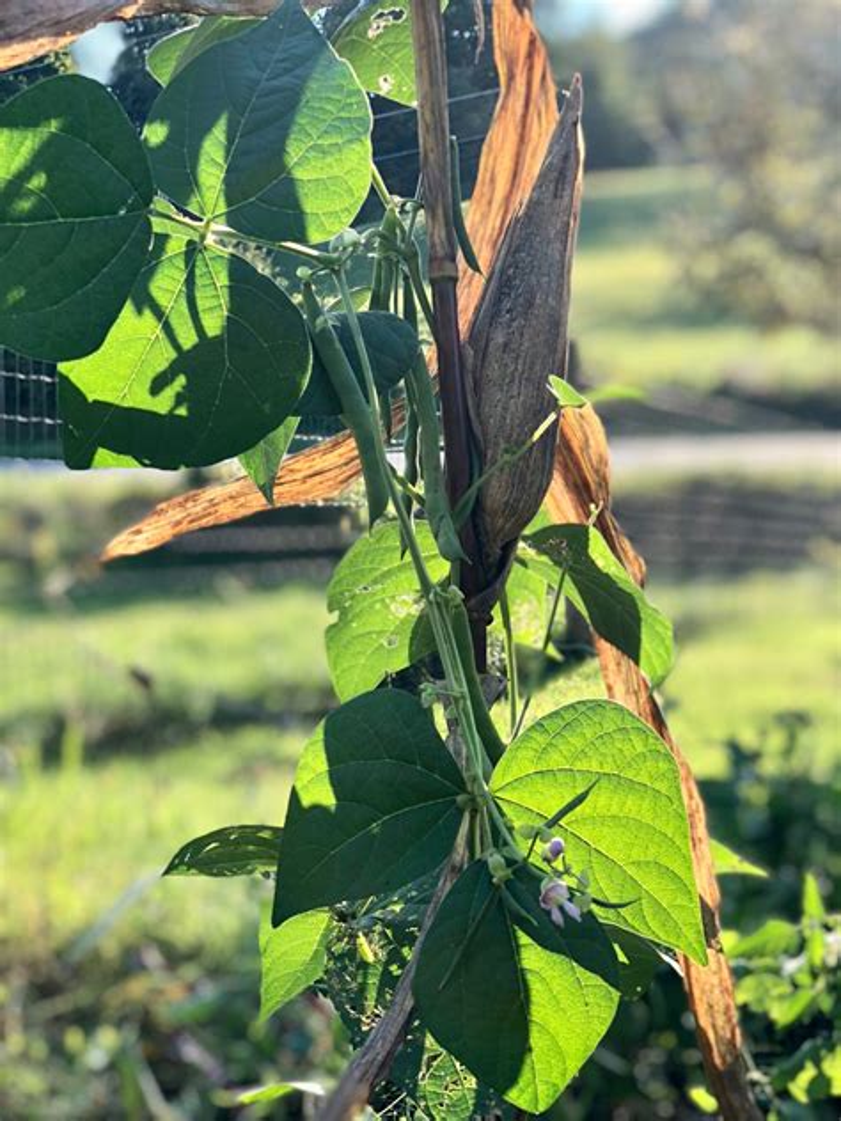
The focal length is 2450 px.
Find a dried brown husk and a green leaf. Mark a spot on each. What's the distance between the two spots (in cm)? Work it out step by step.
Dried brown husk: pixel (526, 344), depth ≈ 114.6 cm
Green leaf: pixel (611, 815), depth ≈ 106.2 cm
Gap in the image plane ≈ 21.4 cm
Depth gap = 114.6 - 106.2 = 8.4 cm
Straight-line distance = √(gap in the image plane² + depth gap²) = √(21.4² + 8.4²) = 23.0 cm
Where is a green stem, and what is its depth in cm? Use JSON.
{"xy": [430, 596], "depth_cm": 109.6}
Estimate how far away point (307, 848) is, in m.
1.043
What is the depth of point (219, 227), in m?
1.065
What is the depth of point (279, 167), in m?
1.058
